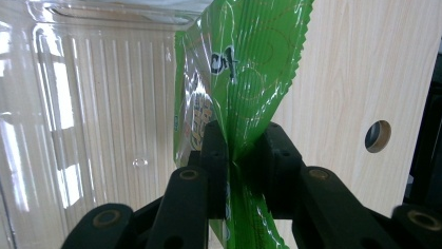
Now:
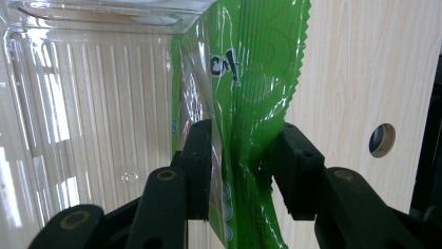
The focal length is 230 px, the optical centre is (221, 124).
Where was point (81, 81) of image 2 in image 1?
[98, 73]
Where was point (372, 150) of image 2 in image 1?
[368, 145]
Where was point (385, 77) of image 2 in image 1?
[383, 76]
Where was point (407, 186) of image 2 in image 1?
[401, 181]
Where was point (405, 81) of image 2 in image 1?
[402, 81]
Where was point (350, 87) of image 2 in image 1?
[349, 84]
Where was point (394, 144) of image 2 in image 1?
[389, 140]
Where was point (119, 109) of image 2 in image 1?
[132, 99]
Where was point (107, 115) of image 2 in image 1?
[120, 105]
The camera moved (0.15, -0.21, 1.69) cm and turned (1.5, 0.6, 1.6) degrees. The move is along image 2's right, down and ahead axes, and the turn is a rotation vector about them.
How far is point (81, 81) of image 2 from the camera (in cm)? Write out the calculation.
In image 1: (98, 73)
Lens distortion: small
Without the rotation = (98, 73) rotated by (-1.5, -0.6, -1.6) degrees = (94, 82)
Shift in x = 94 - 81 = 13 px
Pixels from centre = 94 - 221 = -127 px
Depth = (focal length * move right - pixels from centre * move ahead) / shift = (230 * 0.15 - (-127) * 1.69) / 13 = (34.5 - (-214.63)) / 13 = 249.13 / 13 = 19.2 cm
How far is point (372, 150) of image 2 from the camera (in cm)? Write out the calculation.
In image 1: (368, 145)
Lens distortion: small
Without the rotation = (368, 145) rotated by (-1.5, -0.6, -1.6) degrees = (366, 147)
Shift in x = 366 - 372 = -6 px, too small to triangulate
Depth by eye: about 31.4 cm
